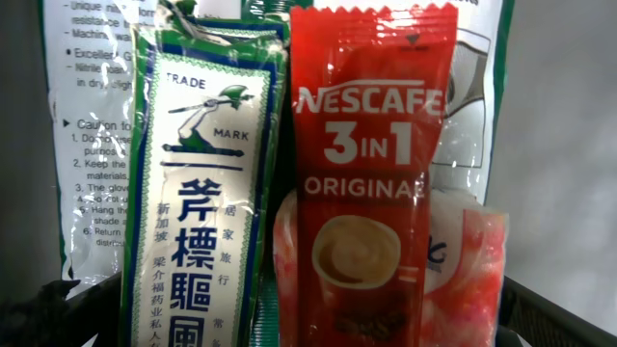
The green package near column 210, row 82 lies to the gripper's left.
